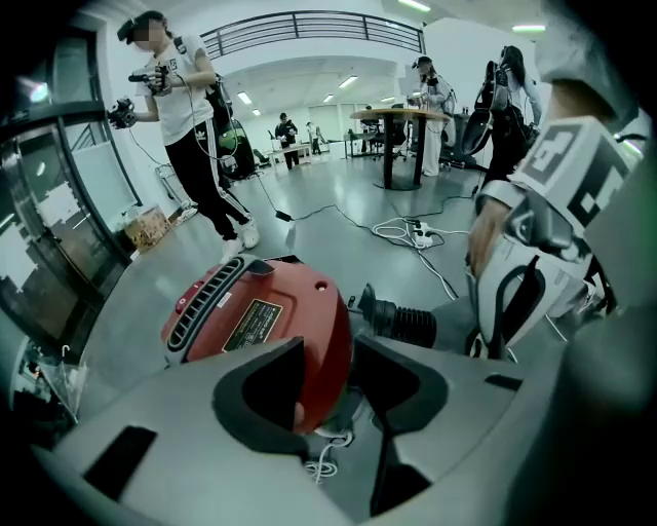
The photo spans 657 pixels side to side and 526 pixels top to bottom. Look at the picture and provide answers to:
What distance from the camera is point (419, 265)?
0.75 metres

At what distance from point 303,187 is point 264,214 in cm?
76.6

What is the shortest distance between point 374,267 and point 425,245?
378mm

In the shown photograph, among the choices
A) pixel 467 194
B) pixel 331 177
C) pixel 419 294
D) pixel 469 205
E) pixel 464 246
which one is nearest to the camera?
pixel 419 294

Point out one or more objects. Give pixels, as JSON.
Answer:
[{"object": "red vacuum cleaner", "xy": [257, 318]}]

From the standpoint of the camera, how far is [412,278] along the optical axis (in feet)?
2.29

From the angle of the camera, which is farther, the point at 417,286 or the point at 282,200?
the point at 282,200

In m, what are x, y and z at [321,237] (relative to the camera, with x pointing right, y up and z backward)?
(-0.049, 0.162, -1.039)

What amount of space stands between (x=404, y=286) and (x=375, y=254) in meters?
0.26

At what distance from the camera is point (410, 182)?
1.64 m

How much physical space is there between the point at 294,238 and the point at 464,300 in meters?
1.06

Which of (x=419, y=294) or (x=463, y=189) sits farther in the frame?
(x=463, y=189)

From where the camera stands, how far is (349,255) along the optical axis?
0.88m

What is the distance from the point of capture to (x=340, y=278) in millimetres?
764

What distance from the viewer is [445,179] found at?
177.1 centimetres

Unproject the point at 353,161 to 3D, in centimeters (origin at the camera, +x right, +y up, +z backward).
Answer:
(52.9, 215.7, -297.8)

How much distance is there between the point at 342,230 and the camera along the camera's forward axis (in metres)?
1.07

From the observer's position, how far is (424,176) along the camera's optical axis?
1.86 meters
